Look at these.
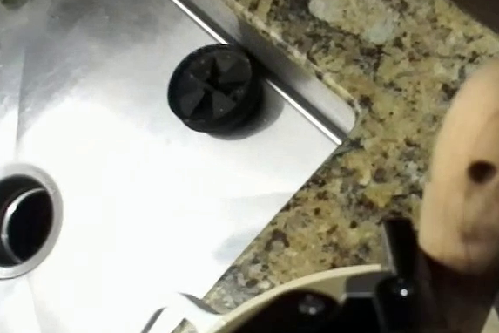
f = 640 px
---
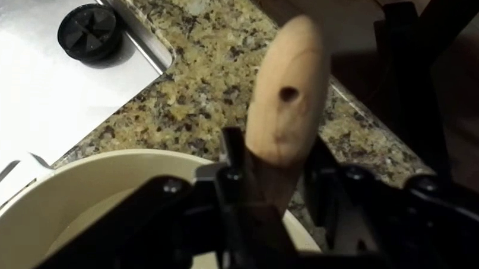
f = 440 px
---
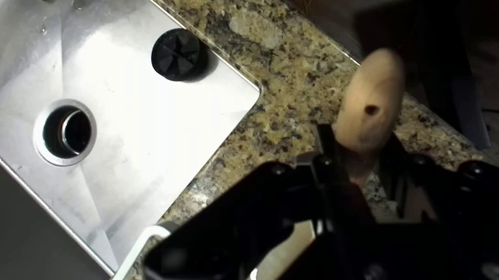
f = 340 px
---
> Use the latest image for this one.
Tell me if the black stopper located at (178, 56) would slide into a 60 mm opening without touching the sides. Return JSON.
{"value": false}
